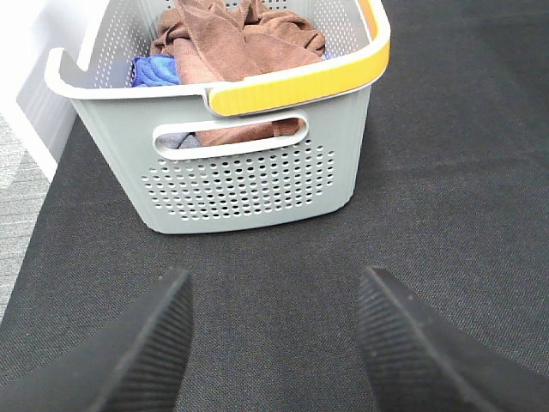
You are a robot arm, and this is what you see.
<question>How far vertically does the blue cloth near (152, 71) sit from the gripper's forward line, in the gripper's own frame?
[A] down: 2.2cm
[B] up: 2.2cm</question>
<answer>[B]</answer>
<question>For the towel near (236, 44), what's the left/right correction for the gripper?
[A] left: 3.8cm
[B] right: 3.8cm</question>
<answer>[A]</answer>
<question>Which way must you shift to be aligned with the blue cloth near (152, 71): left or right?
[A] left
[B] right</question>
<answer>[A]</answer>
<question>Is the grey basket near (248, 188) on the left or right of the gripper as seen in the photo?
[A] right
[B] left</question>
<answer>[B]</answer>
